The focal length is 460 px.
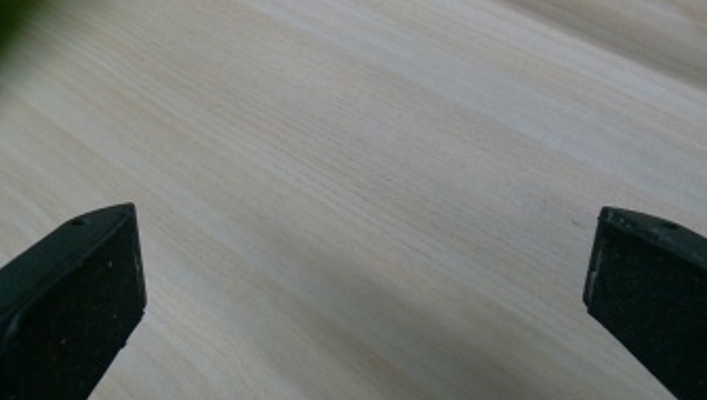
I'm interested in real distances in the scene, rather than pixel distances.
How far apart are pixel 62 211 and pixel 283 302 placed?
94mm

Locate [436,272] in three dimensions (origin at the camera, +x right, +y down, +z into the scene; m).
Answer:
(0.025, 0.022, 0.140)

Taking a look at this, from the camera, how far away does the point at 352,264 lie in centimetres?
14.4

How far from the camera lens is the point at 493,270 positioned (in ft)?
0.451

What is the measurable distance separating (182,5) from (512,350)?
0.177 meters

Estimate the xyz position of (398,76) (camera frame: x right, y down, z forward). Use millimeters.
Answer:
(15, -43, 160)

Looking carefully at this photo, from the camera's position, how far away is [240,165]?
0.522 ft

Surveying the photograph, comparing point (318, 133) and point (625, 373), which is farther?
point (318, 133)

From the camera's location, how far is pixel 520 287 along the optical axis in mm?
135

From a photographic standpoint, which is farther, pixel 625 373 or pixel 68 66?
pixel 68 66

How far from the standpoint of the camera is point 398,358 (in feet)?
0.439

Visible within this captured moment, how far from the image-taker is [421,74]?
159 mm

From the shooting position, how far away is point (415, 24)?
165mm

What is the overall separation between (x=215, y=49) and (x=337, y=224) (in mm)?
87

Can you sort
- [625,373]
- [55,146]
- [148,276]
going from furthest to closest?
[55,146]
[148,276]
[625,373]

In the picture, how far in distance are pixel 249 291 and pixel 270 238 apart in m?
0.018

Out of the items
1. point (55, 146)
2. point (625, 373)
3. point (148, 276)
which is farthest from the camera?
point (55, 146)

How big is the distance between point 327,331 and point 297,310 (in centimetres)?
1.1

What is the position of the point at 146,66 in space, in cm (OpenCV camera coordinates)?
(-8.4, -5.4, 17.8)

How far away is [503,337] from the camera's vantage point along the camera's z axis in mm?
132

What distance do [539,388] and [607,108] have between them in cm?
8.7

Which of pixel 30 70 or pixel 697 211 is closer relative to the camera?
pixel 697 211

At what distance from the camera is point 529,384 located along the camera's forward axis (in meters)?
0.128
